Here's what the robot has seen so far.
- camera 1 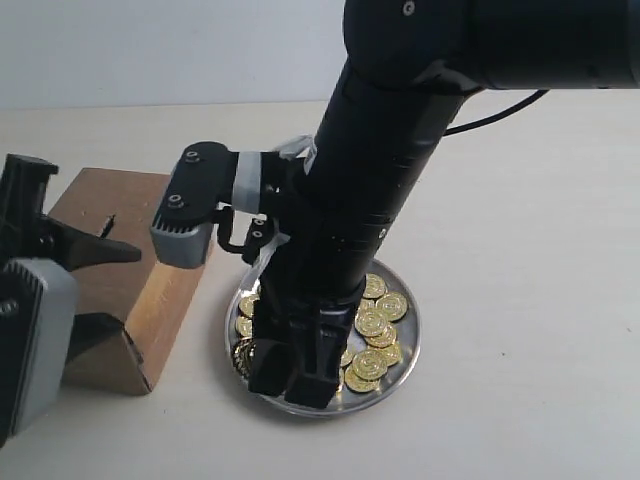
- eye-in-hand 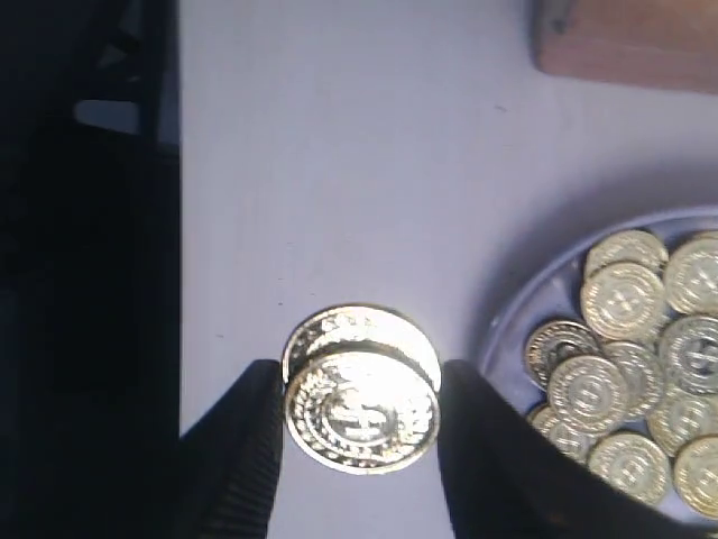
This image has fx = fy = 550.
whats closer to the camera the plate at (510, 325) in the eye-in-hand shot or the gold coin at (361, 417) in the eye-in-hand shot the gold coin
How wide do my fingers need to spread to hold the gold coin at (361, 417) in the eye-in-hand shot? 0.032 m
